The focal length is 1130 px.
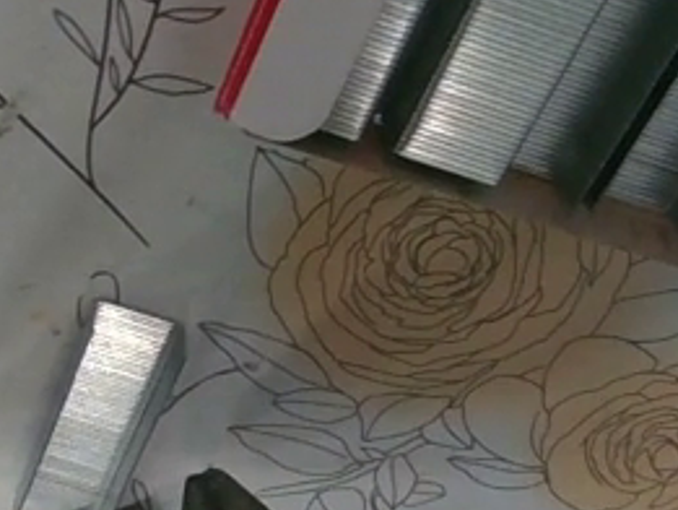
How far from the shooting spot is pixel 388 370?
152mm

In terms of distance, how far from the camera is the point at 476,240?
144 mm

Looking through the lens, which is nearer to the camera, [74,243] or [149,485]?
[74,243]

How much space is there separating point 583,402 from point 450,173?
4.4cm

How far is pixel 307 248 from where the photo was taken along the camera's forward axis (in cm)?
14.2

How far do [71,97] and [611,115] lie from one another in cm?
5.8

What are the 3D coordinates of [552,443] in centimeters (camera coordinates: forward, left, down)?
(16.2, -2.8, 2.6)

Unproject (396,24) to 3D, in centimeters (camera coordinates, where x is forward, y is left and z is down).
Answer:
(12.0, -0.5, -2.3)

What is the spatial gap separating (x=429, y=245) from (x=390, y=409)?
2.5 cm

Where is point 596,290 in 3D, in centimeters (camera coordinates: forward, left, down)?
(15.0, -3.0, 0.5)

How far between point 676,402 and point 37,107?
3.60 inches

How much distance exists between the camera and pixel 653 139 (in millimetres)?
132

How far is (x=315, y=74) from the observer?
11.8 cm

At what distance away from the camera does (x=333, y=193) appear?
139 millimetres

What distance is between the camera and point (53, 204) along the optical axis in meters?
0.134

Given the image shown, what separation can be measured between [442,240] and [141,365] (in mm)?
41

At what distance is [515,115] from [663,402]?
0.053m

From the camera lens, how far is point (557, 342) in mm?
153

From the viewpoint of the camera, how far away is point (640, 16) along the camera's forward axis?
12.5cm
